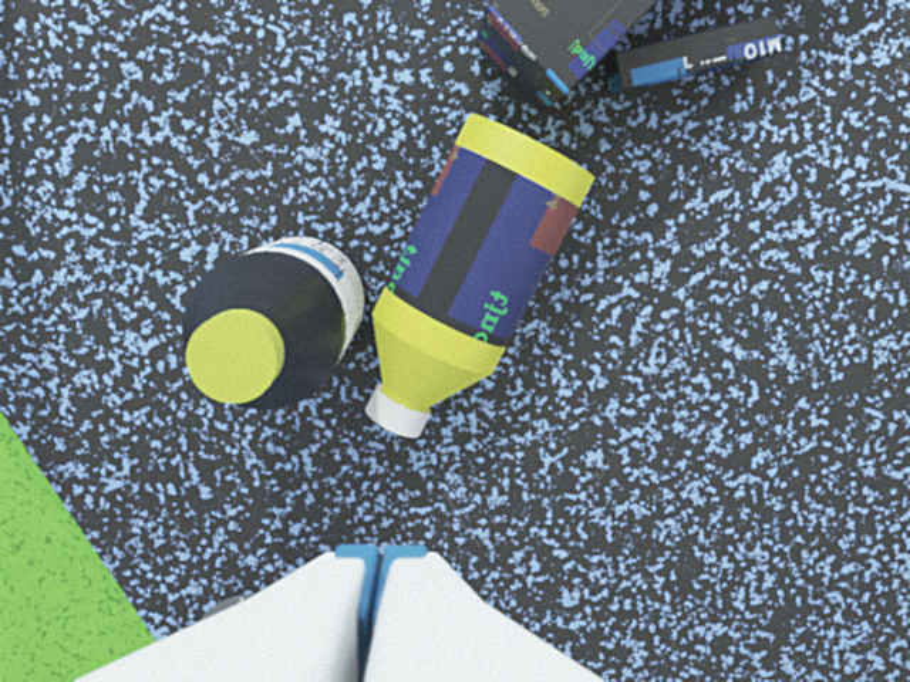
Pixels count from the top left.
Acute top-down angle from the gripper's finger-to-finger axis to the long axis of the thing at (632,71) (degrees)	13
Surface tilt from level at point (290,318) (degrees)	59
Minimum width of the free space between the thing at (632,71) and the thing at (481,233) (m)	0.043
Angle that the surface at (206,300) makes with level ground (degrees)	59
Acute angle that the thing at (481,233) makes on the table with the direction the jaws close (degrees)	64
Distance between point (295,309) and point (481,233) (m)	0.096
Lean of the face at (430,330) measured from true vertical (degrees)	79
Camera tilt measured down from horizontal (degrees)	79
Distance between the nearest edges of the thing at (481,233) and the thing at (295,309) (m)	0.006
